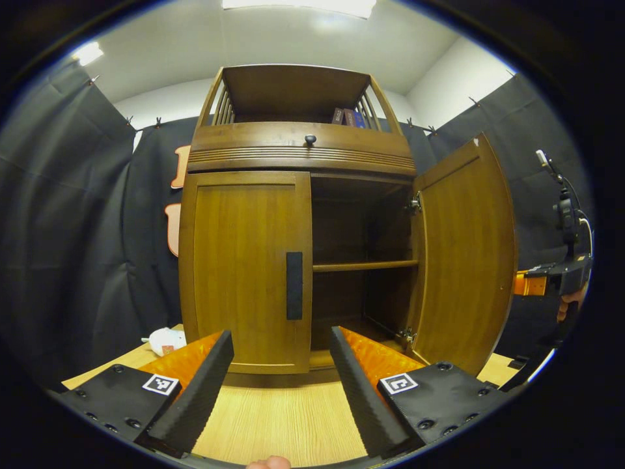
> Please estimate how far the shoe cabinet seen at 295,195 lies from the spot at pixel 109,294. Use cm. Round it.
My estimate is 103 centimeters.
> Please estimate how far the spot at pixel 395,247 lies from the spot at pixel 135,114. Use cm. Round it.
My estimate is 213 centimeters.
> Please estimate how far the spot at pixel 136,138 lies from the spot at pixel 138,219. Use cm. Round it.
My estimate is 70 centimeters.
